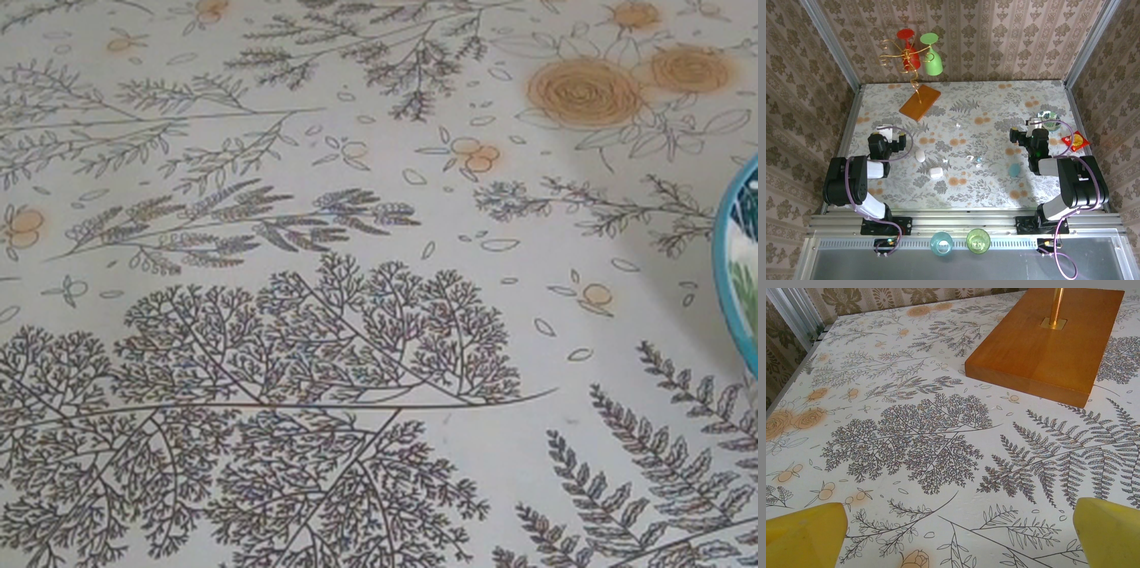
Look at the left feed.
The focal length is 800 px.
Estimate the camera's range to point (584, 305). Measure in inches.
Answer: It's 8.7 in away.
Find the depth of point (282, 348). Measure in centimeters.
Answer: 21.5 cm from the camera.
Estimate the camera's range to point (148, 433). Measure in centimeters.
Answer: About 19.9 cm from the camera.
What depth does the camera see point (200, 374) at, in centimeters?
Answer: I'd say 21.0 cm.
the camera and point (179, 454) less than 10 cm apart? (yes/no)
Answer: no
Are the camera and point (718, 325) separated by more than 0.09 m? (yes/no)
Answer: yes
